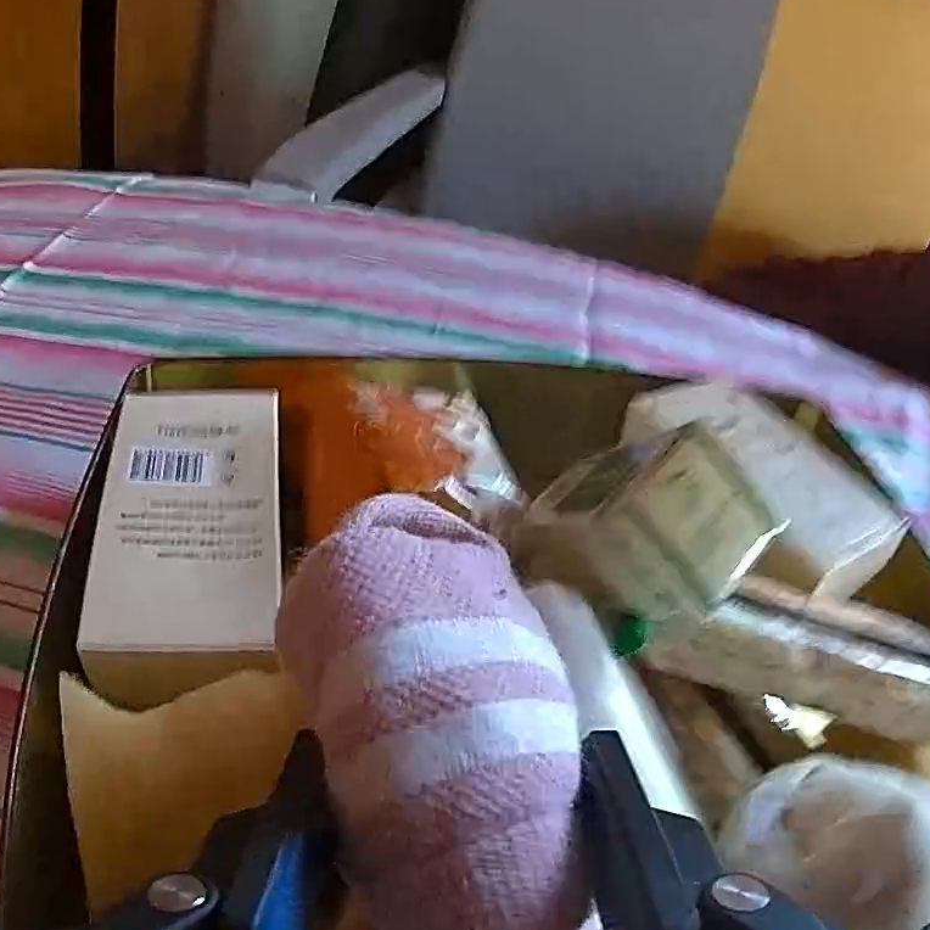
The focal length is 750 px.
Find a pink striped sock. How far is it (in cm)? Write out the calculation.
Position in the image: (443, 712)
Edges: (343, 845), (579, 787)
Apparent size = √((579 - 343)² + (845 - 787)²) = 243 px
True size ≈ 3.4 cm
Depth = focal length × true size / apparent size = 750 × 3.4 / 243 = 10.5 cm
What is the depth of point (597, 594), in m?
0.157
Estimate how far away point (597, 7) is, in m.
0.718
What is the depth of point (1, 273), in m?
0.346
